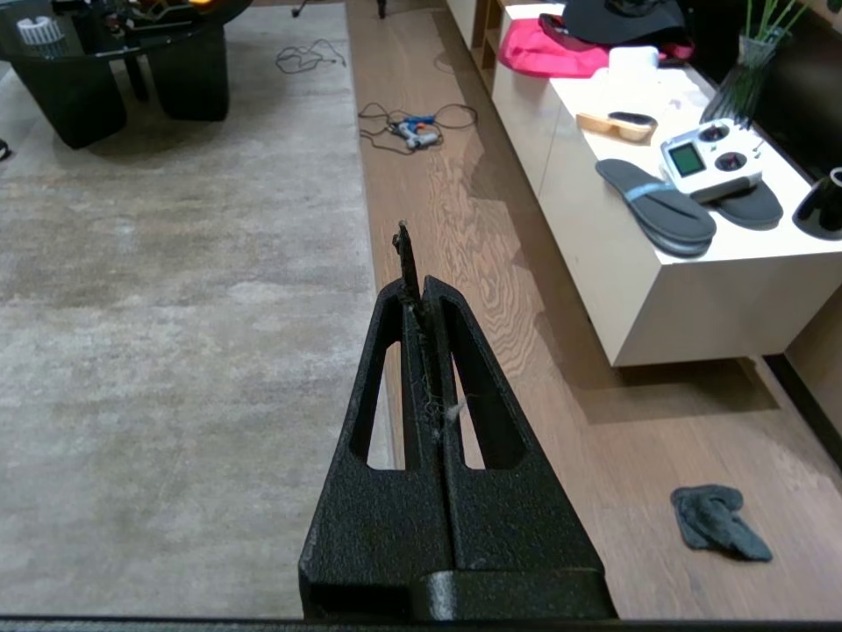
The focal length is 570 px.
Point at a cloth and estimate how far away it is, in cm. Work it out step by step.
Location: (717, 522)
Edge pixels: (716, 550), (729, 487)
Size in the image = √((729 − 716)² + (550 − 487)²) = 64 px
Actual size ≈ 11.8 cm
Depth = focal length × actual size / size in the image = 570 × 11.8 / 64 = 105.1 cm
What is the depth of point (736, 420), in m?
1.202
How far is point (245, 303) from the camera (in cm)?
143.8
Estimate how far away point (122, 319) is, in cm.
141.1
